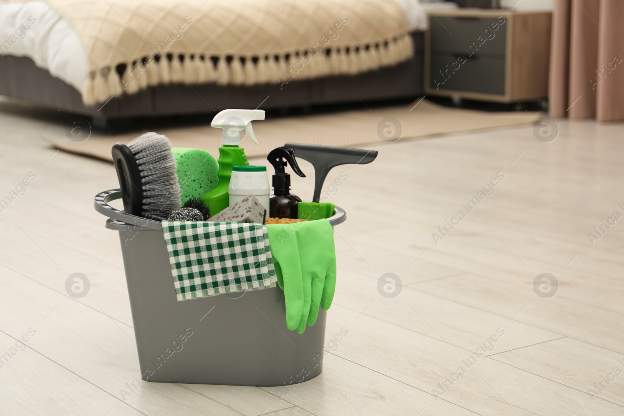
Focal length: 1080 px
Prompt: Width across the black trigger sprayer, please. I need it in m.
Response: 0.05 metres

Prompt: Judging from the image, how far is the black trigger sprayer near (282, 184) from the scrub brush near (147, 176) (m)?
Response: 0.22 metres

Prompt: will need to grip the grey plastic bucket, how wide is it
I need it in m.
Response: 0.36 metres

